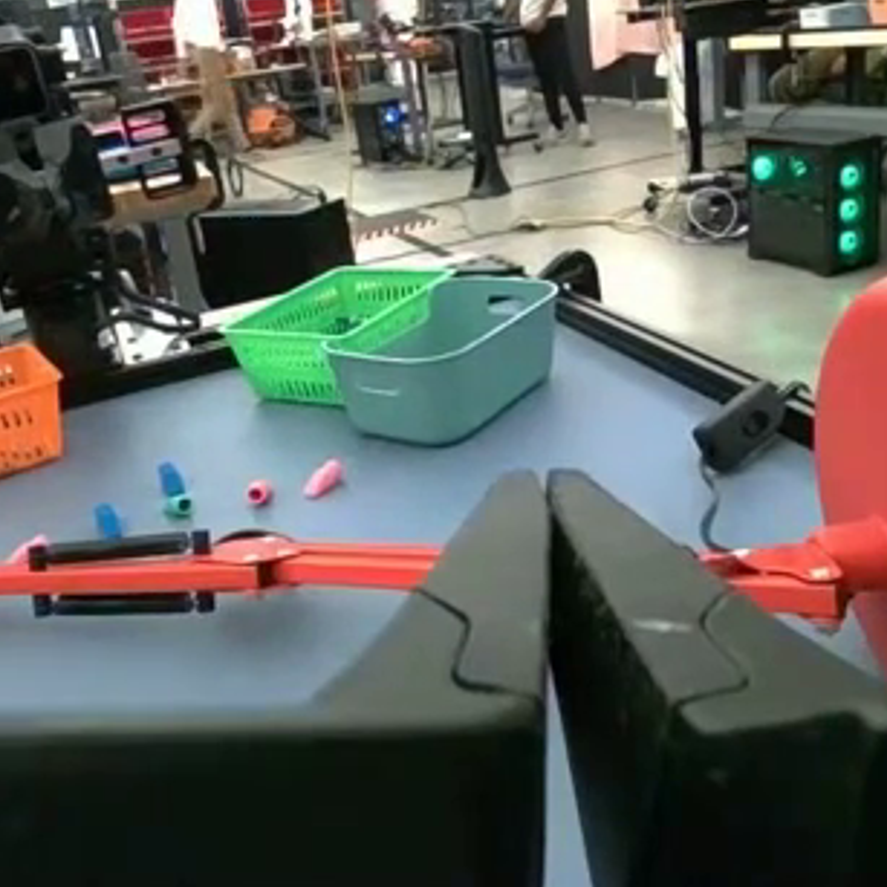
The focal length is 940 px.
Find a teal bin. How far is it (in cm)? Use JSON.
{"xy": [429, 379], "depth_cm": 53.4}
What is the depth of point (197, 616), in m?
0.422
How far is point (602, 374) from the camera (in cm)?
62.3
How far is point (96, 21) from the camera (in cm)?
469.2
